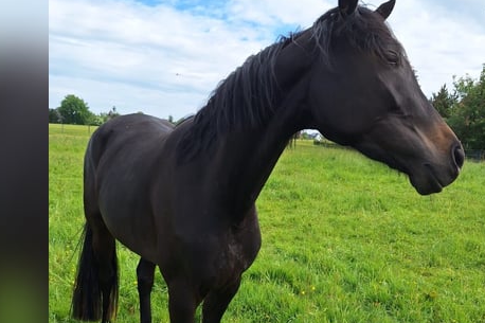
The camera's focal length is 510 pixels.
I'd like to know the width of the horse at [233, 164]. I need it in centimetres. Round it. Spell it out. sixty-four centimetres
Find the distance between the horse at [233, 164] and the camera. I need it in centimetres. Round it. Spell it out. one hundred seventy-seven centimetres
